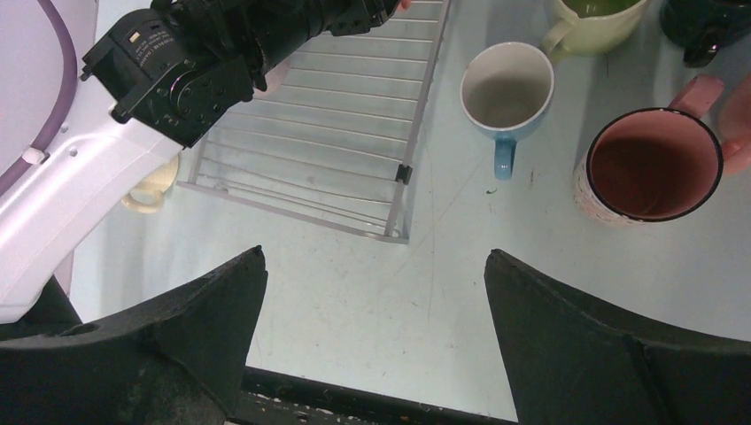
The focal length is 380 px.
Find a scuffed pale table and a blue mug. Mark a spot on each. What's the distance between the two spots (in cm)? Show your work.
Scuffed pale table: at (461, 292), depth ~ 44.3 cm
Blue mug: at (507, 88), depth ~ 40.7 cm
Offset across the image ~ 22.9 cm
Depth offset = 44.3 - 40.7 = 3.6 cm
Distance = sqrt(offset across the image**2 + depth offset**2) = sqrt(22.9**2 + 3.6**2) = 23.2 cm
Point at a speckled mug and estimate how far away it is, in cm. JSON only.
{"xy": [652, 164], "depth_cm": 36.3}
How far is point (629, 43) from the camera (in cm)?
39.9
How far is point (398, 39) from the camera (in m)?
0.492
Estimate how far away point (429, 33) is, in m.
0.483
